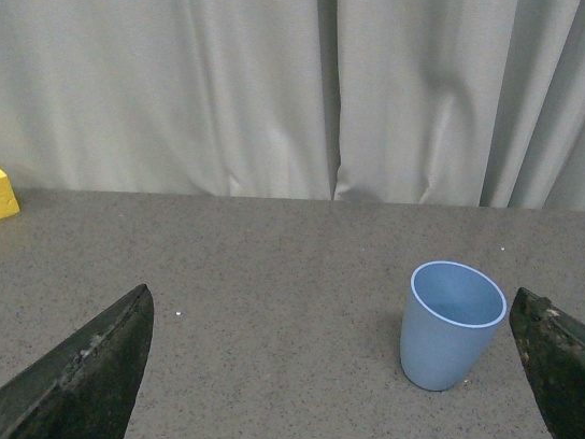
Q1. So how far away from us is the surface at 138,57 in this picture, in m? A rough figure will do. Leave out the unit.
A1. 0.55

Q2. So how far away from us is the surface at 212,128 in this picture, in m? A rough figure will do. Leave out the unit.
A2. 0.61

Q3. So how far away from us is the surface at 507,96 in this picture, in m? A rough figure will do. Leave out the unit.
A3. 0.61

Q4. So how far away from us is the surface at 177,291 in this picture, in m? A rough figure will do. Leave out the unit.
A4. 0.49

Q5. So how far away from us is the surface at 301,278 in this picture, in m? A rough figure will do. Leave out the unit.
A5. 0.52

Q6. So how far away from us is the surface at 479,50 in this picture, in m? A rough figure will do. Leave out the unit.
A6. 0.54

